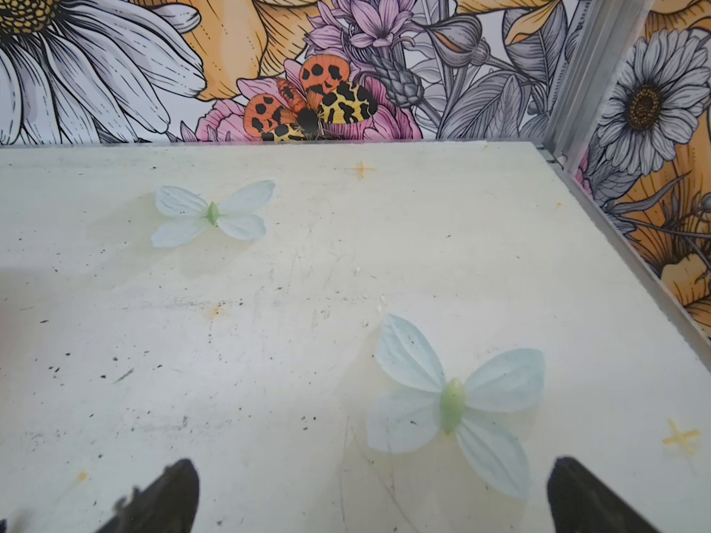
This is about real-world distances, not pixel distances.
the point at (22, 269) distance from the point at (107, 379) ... 13 cm
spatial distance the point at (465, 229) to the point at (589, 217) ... 12 cm
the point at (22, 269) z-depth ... 27 cm
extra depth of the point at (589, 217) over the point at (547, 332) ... 8 cm
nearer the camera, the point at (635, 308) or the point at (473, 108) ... the point at (635, 308)
